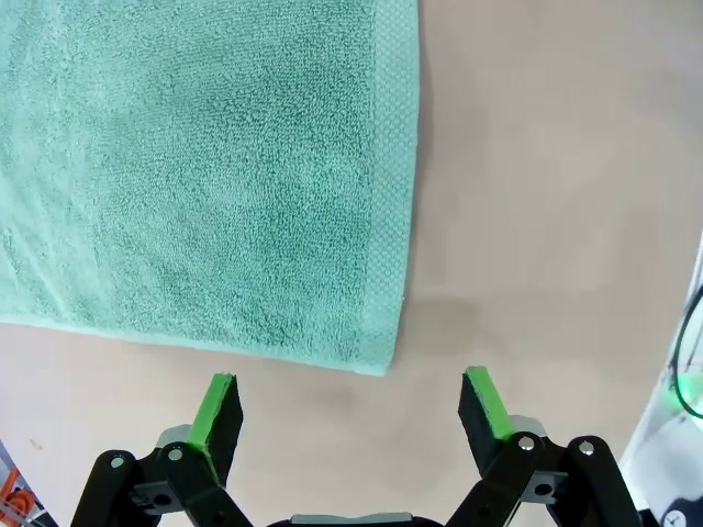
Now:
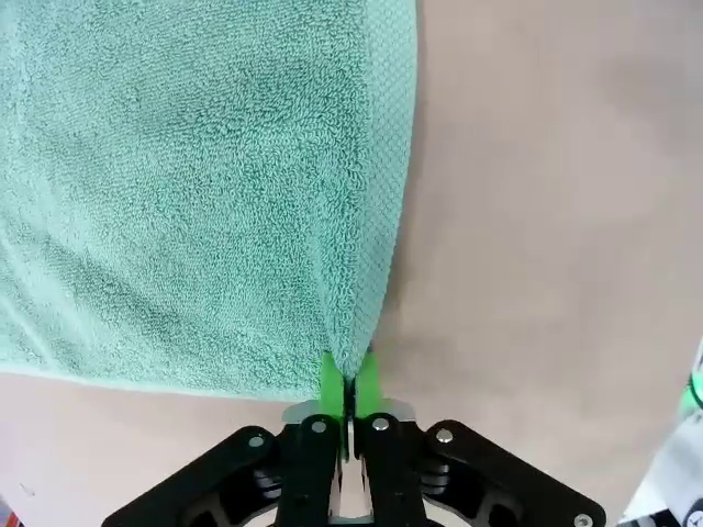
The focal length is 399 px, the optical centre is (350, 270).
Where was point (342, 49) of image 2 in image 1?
[353, 58]
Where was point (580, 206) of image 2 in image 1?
[556, 202]
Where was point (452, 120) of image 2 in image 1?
[444, 120]
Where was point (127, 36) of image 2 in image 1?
[165, 29]
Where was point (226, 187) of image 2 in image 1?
[243, 168]
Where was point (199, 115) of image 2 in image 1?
[227, 104]
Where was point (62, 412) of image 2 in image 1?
[78, 364]
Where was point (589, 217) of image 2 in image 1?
[564, 213]
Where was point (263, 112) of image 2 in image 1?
[283, 107]
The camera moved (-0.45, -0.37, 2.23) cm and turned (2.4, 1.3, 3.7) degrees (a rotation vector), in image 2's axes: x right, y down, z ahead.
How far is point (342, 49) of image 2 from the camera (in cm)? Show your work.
Same point in image 1: (353, 58)
Lens distortion: too large to triangulate
Depth ≈ 11.3 cm
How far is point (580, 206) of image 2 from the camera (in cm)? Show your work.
Same point in image 1: (556, 202)
Lens distortion: too large to triangulate
Depth ≈ 12.8 cm
